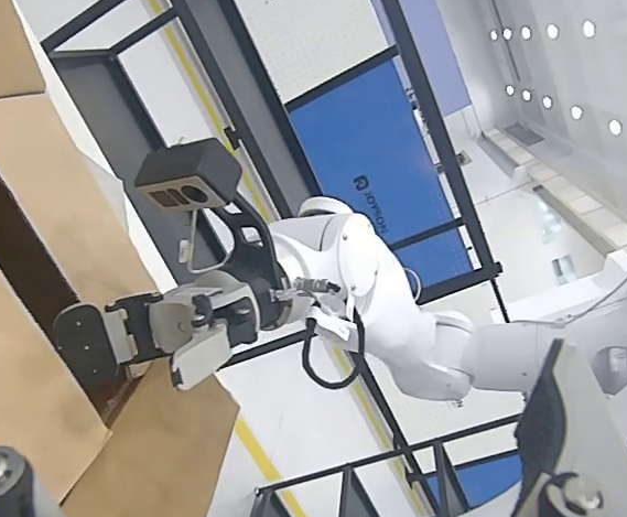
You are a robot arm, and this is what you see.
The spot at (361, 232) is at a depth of 479 mm.
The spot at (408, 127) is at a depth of 3102 mm.
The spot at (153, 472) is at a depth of 382 mm.
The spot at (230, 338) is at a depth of 329 mm.
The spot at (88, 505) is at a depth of 313 mm.
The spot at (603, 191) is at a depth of 6497 mm.
